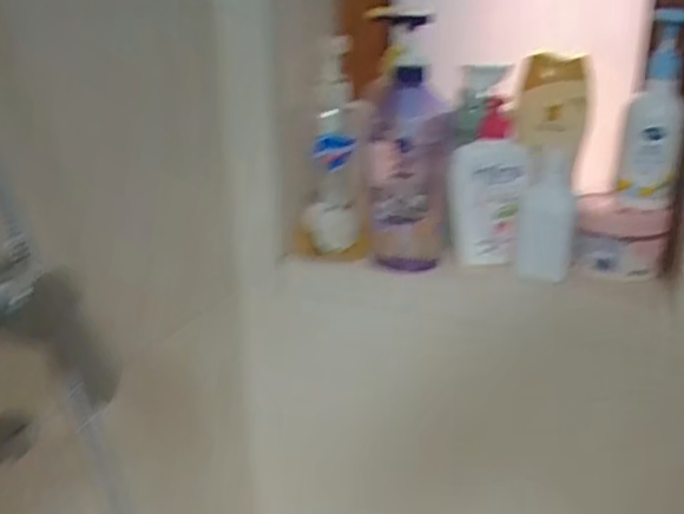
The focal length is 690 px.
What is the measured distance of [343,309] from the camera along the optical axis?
722 millimetres

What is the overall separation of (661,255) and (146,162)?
22.27 inches

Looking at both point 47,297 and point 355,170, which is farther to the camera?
point 355,170

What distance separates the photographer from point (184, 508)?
35.83 inches

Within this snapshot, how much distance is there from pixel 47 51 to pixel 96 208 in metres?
0.233

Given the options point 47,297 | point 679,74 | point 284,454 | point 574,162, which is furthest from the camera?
point 284,454

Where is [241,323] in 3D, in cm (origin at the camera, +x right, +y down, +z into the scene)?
(-13.7, 9.1, 94.0)

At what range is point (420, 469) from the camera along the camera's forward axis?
2.659ft

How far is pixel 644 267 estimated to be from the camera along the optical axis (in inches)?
26.88

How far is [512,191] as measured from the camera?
2.344ft

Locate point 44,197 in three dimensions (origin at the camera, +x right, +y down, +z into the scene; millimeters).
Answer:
(-393, -79, 910)

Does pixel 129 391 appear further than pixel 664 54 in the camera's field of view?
Yes

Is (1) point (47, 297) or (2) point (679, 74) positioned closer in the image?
(1) point (47, 297)

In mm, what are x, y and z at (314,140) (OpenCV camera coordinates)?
(-29, -122, 723)

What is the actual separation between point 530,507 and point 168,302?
0.544m

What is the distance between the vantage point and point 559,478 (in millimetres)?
758

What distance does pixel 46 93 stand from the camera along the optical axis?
0.790 metres

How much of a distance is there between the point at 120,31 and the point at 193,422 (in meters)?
0.457

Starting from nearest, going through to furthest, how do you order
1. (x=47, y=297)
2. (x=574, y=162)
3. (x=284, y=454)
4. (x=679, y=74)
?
(x=47, y=297) → (x=679, y=74) → (x=574, y=162) → (x=284, y=454)

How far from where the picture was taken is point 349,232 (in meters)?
0.731

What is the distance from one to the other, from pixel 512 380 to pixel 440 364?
0.250ft

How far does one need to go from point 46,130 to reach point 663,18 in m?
0.694

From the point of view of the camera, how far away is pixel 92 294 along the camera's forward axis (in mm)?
1004
